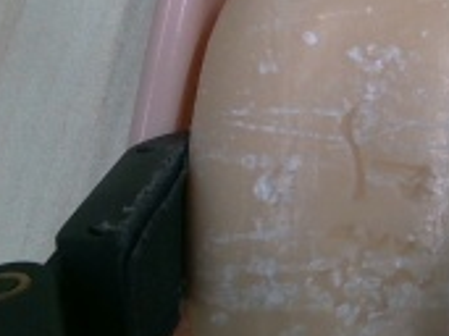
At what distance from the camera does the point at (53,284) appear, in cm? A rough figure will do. Approx. 7 cm
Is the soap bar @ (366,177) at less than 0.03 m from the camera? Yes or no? No
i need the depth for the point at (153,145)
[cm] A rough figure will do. Approx. 9 cm
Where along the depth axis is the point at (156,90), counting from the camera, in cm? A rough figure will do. Approx. 10 cm
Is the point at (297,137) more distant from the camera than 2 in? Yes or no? Yes
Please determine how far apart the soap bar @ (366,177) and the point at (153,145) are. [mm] Approx. 34 mm
